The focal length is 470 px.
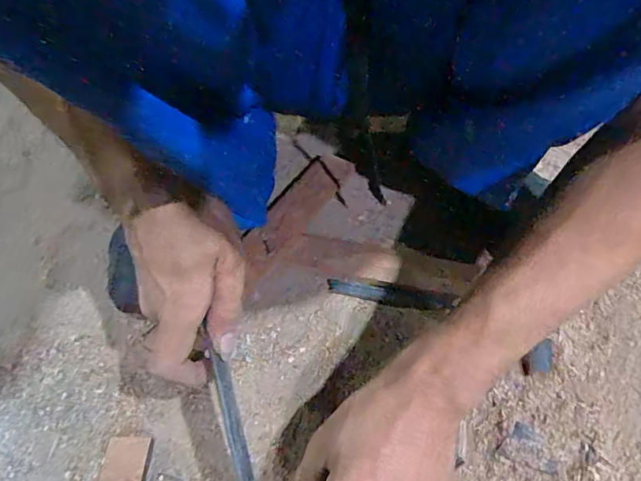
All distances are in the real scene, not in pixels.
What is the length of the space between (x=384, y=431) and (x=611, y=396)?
0.685ft

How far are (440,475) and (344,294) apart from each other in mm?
184

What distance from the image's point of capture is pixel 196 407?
352 mm

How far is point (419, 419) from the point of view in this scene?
25.9 cm

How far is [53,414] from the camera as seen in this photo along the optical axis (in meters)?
0.351

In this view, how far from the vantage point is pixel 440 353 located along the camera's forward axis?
272 millimetres

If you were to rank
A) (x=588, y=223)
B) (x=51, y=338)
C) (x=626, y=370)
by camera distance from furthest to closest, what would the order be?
(x=51, y=338) → (x=626, y=370) → (x=588, y=223)

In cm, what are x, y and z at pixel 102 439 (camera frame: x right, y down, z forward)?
(-15.6, 14.4, 33.7)

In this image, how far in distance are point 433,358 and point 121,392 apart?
240mm

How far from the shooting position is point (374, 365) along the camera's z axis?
37.0 cm

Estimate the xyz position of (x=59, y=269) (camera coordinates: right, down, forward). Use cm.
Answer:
(-23.3, 2.8, 43.5)

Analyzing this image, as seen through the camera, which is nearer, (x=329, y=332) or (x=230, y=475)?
(x=230, y=475)

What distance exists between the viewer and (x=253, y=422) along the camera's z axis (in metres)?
0.345

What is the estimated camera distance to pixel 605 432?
0.325 m

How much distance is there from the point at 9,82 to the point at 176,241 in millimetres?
123

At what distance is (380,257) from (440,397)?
181 millimetres

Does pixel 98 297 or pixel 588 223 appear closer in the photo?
pixel 588 223

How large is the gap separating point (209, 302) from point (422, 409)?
146 millimetres

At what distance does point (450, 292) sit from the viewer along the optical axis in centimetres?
40.0

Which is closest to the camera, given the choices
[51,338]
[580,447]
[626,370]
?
[580,447]

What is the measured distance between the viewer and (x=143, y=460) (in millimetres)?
322

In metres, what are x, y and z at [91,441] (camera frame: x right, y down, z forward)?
(-0.163, 0.145, 0.337)

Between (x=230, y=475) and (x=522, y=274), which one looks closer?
(x=522, y=274)
